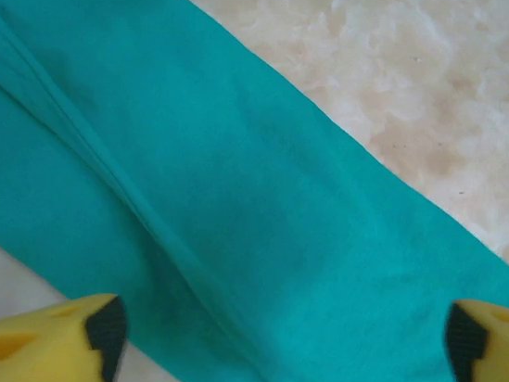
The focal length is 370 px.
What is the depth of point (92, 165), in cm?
17.0
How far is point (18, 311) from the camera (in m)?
0.14
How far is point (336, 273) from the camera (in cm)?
18.7
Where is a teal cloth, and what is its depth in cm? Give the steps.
Position in the image: (170, 178)
Edges: (130, 334), (315, 106)
Size in pixels = sqrt((315 - 130)^2 + (334 - 106)^2) = 294 px
Physical size: about 15.0 cm
Depth = focal length * physical size / size in pixels = 370 * 15.0 / 294 = 18.9 cm
